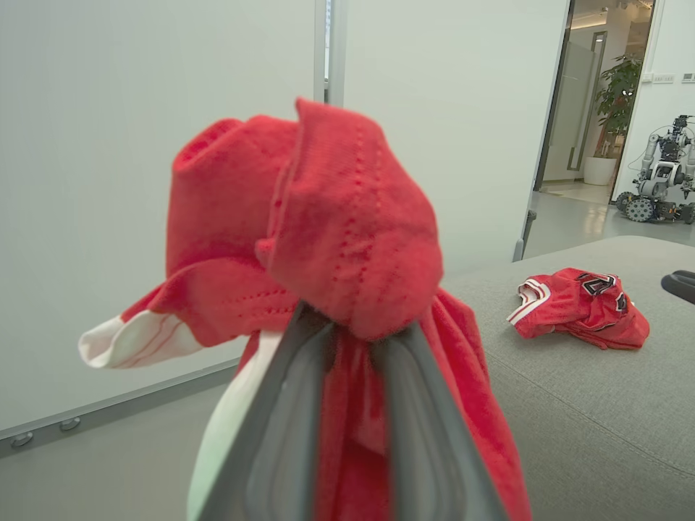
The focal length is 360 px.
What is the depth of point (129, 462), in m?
0.69
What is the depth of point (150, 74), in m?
0.63
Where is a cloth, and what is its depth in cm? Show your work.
Location: (578, 302)
Edge pixels: (576, 336), (586, 272)
Size in pixels = √((586 − 576)² + (336 − 272)²) = 65 px
True size ≈ 9.7 cm
Distance = focal length × true size / size in pixels = 360 × 9.7 / 65 = 53.7 cm
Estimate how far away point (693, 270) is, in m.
0.84
